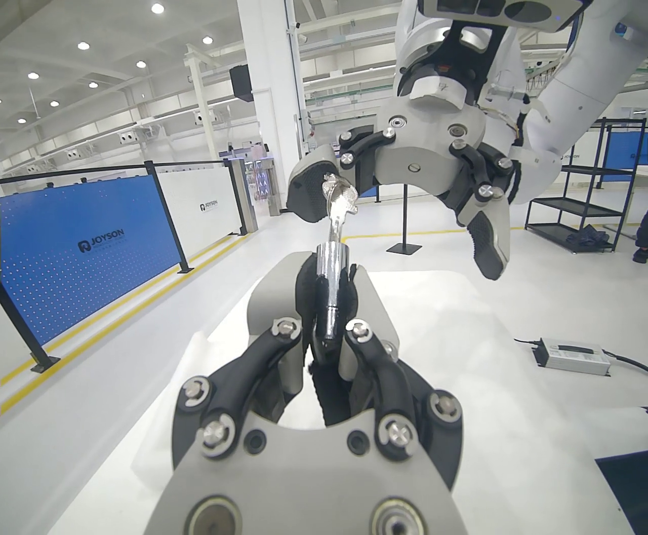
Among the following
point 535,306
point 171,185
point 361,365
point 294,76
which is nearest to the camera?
point 361,365

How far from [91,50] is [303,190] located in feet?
21.86

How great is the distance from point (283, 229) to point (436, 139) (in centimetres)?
397.0

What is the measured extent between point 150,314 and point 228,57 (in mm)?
5263

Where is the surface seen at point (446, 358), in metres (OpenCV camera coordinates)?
(0.227, 0.144, 0.397)

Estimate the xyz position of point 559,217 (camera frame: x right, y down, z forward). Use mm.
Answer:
(2825, -621, 2558)

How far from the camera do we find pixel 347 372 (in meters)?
0.09

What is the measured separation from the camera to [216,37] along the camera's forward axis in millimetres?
4331

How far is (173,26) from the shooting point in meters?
3.96

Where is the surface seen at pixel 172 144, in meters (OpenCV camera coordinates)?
(-2.909, -2.698, 4.976)

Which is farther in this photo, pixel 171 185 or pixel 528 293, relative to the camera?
pixel 171 185

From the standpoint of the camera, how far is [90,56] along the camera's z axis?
3.90 m

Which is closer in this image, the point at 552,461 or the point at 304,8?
the point at 552,461

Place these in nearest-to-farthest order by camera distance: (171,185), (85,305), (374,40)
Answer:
(85,305)
(171,185)
(374,40)

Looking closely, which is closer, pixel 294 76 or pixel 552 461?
pixel 552 461

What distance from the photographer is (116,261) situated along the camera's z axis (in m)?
2.03

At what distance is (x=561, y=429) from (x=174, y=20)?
253.30 inches

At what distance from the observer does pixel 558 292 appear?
5.027 ft

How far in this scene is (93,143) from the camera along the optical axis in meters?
4.73

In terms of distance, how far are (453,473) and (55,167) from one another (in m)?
7.43

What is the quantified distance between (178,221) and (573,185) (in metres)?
6.01

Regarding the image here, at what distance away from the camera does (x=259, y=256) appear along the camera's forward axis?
9.673ft

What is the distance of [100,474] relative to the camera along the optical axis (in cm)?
27.9
